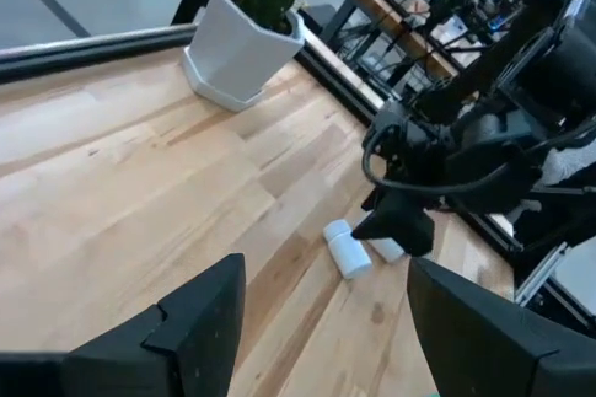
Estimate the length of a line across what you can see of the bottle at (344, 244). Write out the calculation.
Real size ≈ 7.8 cm
Opposite edges: (333, 221), (360, 275)
Size in the image = √((360 - 333)² + (275 - 221)²) = 60 px
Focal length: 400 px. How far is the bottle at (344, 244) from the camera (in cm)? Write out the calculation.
Depth = focal length × real size / size in the image = 400 × 7.8 / 60 = 52.0 cm
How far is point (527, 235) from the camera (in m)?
0.868
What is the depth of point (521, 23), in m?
0.525
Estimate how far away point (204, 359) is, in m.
0.074
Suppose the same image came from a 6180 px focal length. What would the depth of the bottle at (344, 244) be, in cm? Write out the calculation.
Depth = focal length × real size / size in the image = 6180 × 7.8 / 60 = 803.4 cm
